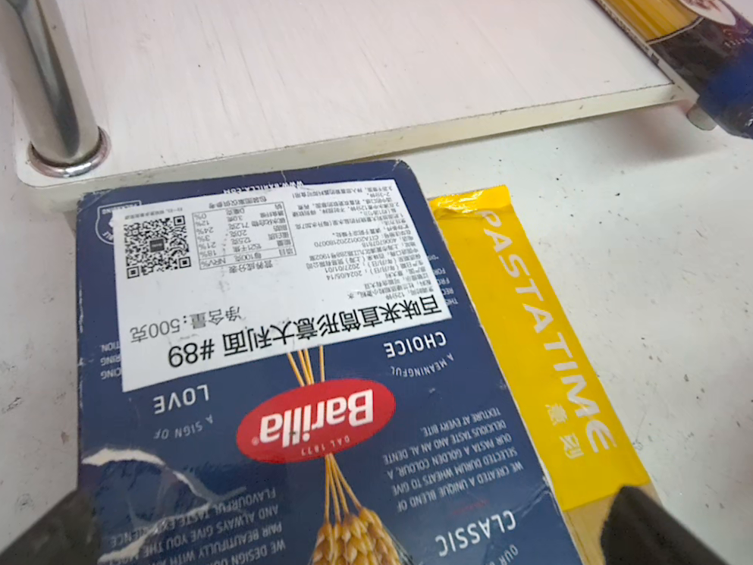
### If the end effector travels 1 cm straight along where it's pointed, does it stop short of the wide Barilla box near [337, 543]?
yes

